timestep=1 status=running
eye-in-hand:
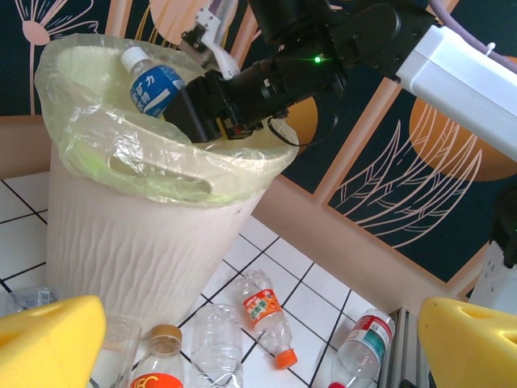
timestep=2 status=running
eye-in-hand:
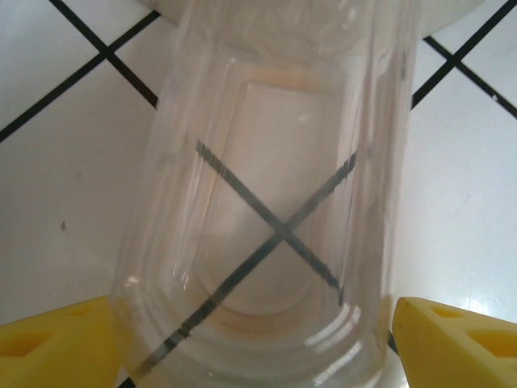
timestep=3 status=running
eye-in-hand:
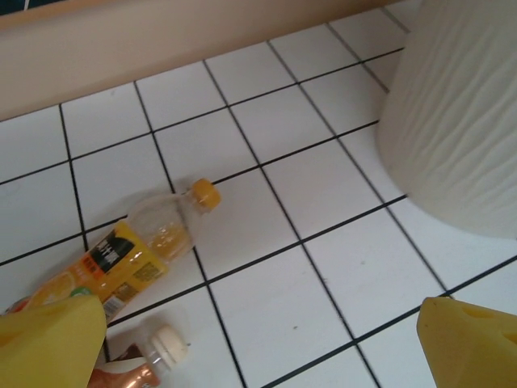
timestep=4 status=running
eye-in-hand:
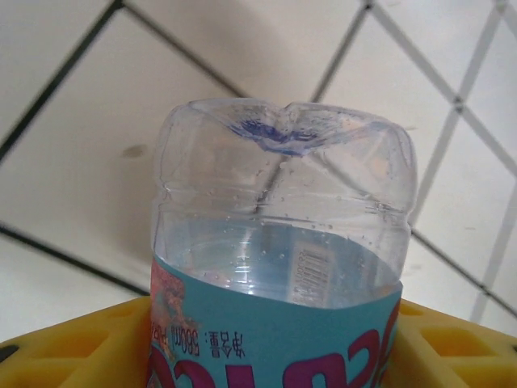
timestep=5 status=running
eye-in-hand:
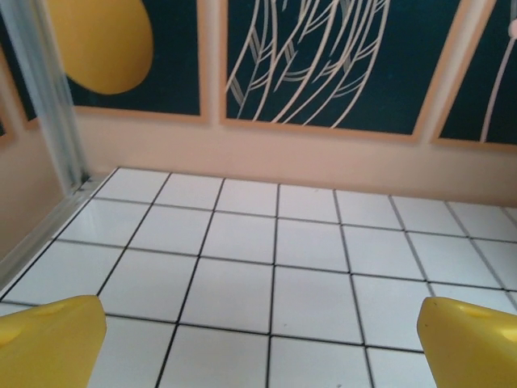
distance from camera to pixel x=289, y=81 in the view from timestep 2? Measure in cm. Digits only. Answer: 12.6
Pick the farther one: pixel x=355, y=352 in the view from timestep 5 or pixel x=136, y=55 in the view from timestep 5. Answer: pixel x=136, y=55 in the view from timestep 5
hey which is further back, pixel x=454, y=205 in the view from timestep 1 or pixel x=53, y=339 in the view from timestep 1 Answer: pixel x=454, y=205 in the view from timestep 1
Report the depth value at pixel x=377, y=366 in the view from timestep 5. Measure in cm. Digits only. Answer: 31.5
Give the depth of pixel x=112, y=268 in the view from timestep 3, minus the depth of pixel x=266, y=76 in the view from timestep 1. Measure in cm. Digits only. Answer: -7.0
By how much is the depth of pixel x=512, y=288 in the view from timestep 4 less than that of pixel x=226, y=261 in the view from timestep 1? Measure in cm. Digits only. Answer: 36.5
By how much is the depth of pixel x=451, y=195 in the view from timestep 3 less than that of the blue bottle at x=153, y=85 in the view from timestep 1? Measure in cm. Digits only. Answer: 7.4
